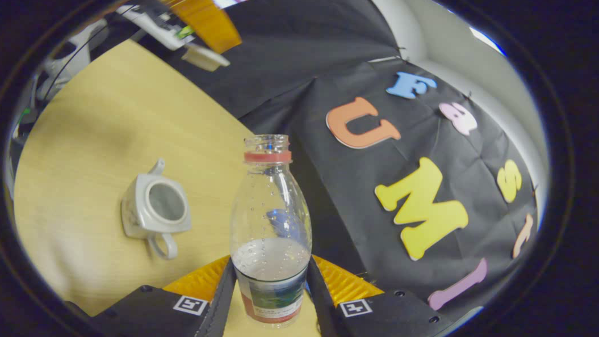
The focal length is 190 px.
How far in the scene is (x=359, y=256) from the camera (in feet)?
1.901

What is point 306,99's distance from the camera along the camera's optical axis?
2.711 ft

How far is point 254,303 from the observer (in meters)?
0.100

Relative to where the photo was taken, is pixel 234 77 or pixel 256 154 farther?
pixel 234 77

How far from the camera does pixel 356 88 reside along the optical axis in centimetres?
80.8

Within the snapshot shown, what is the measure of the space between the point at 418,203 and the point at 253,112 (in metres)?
0.843

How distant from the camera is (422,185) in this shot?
62.1 centimetres

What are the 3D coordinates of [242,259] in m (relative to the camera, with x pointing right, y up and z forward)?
(-0.034, -0.063, 0.097)

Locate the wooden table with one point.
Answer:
[98, 134]

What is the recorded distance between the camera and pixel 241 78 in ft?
2.687

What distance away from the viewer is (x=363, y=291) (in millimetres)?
79

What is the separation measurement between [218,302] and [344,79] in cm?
99.2

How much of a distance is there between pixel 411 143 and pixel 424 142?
71mm

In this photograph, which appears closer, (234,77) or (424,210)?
(424,210)

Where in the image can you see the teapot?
[153, 207]

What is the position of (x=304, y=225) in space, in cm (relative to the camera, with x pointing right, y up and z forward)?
(0.4, -3.9, 11.1)

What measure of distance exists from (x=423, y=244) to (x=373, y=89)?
2.581 ft

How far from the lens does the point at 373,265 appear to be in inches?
21.20

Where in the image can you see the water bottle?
(269,236)

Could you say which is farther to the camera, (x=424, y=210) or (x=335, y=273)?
(x=424, y=210)
